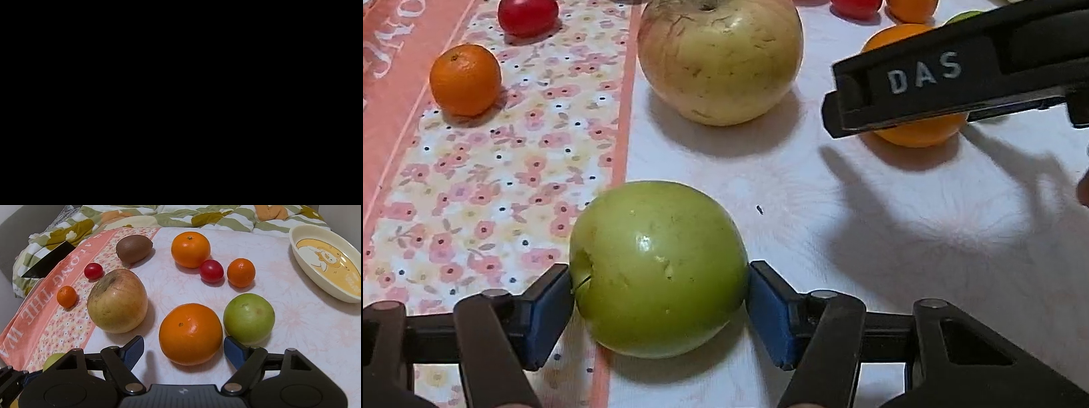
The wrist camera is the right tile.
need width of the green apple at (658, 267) 5.0 centimeters
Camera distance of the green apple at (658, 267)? 12.6 centimeters
